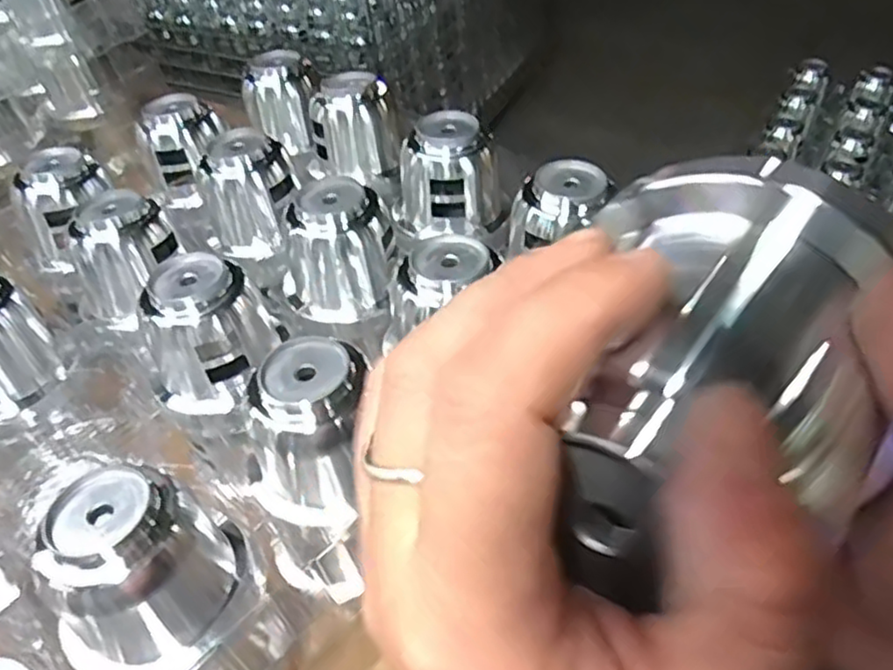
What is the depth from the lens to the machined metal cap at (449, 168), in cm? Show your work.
Edges: (449, 110), (449, 233)
Actual span across the view ≈ 9.1 cm
Apparent span = 233 − 110 = 123 px
Focal length ≈ 710 px
Depth = focal length × actual span / apparent span = 710 × 9.1 / 123 = 52.5 cm
